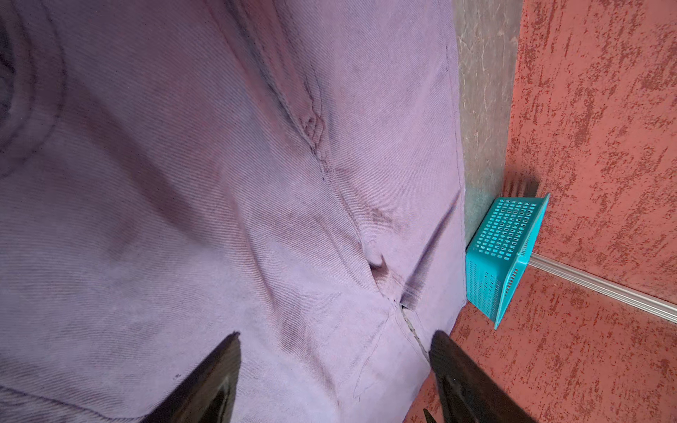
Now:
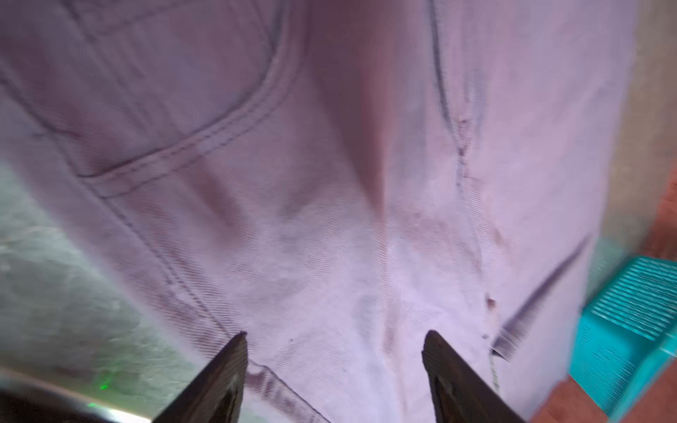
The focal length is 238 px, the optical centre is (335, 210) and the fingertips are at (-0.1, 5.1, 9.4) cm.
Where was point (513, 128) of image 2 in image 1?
[367, 117]
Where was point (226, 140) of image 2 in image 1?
out of view
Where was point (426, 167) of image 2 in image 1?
[281, 171]
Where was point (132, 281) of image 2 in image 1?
out of view
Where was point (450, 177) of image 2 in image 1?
[312, 175]
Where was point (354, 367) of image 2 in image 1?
[266, 370]
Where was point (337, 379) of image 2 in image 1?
[250, 389]
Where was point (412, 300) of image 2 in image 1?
[311, 290]
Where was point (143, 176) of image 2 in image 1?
out of view
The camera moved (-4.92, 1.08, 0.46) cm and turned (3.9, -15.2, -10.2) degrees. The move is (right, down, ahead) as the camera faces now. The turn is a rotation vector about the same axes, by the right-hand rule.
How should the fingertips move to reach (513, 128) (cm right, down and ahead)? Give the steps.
In image 1: (367, 117)
Lens distortion: small
Without the rotation = (367, 117) rotated by (-3.9, 15.2, 10.2) degrees = (449, 142)
Disparity in x = 449 - 513 = -64 px
Pixels from centre = 449 - 335 = 114 px
Depth = (focal length * move right - pixels from centre * move ahead) / disparity = (238 * (-4.92) - 114 * 0.46) / (-64) = (-1170.96 - 52.44) / (-64) = -1223.4 / (-64) = 19.1 cm
Right of the camera: about 14.3 cm
Down from the camera: about -6.1 cm
From the fingertips = (right, down, depth) - fingertips = (14.3, -6.1, 19.1) - (-0.1, 5.1, 9.4) = (14.4, -11.2, 9.7) cm
Would closing now pinch that exact spot? no
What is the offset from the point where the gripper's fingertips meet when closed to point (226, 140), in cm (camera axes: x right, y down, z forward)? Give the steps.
In image 1: out of view, so can't triangulate
Estimated depth: about 11.1 cm
Right of the camera: about -5.1 cm
Down from the camera: about -3.0 cm
From the fingertips = (right, down, depth) - fingertips = (-5.1, -3.0, 11.1) - (-0.1, 5.1, 9.4) = (-5.0, -8.1, 1.7) cm
Would closing now pinch that exact spot? no
